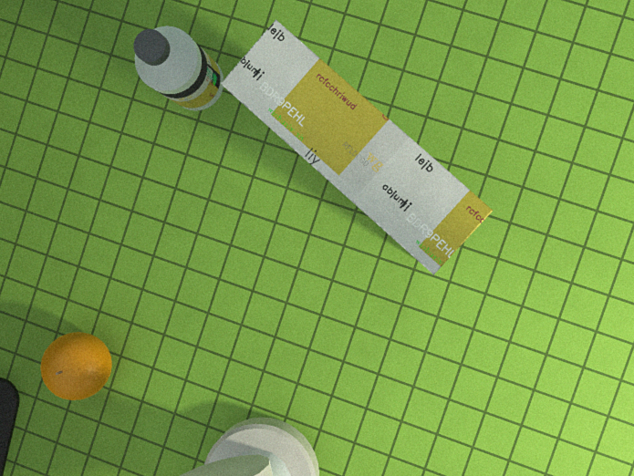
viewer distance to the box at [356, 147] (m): 0.438
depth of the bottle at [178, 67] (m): 0.642
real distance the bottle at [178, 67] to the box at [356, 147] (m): 0.277
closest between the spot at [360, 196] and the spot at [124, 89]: spot at [360, 196]
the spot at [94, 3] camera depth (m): 0.772
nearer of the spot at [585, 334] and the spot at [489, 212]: spot at [489, 212]
